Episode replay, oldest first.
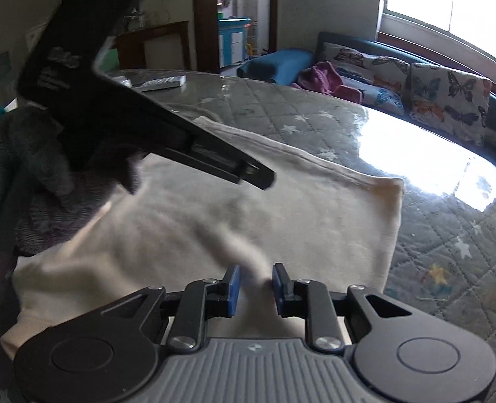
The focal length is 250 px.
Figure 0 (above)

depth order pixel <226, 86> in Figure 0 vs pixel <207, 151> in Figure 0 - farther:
Pixel <226, 86> in Figure 0.
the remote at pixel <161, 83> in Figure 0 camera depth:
0.474 m.
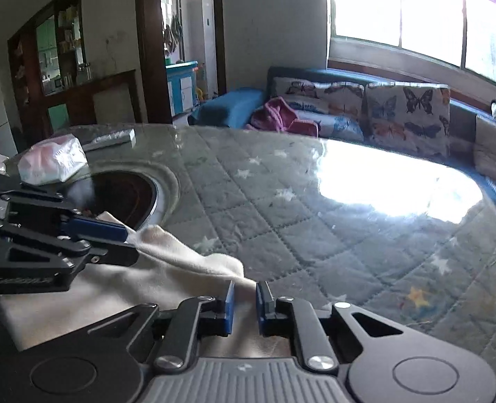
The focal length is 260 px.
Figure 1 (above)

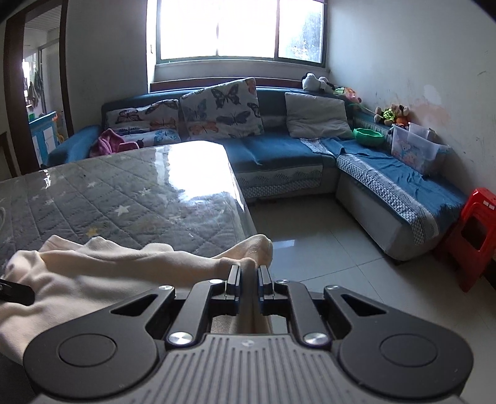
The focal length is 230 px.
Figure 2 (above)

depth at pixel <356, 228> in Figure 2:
1.351 m.
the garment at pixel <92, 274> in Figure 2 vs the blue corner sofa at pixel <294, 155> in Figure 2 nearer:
The garment.
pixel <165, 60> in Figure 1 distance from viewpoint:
2.169 m.
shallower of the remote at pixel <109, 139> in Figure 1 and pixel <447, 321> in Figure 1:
Pixel <447, 321> in Figure 1.
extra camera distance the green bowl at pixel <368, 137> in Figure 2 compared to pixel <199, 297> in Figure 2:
1.468 m.
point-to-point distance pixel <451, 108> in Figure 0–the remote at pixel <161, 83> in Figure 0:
1.608 m.
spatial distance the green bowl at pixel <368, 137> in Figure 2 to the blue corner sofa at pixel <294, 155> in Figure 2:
0.709 m.
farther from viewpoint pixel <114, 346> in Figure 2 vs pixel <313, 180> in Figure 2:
Pixel <313, 180> in Figure 2.
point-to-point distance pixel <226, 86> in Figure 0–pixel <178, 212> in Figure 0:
0.350 m.
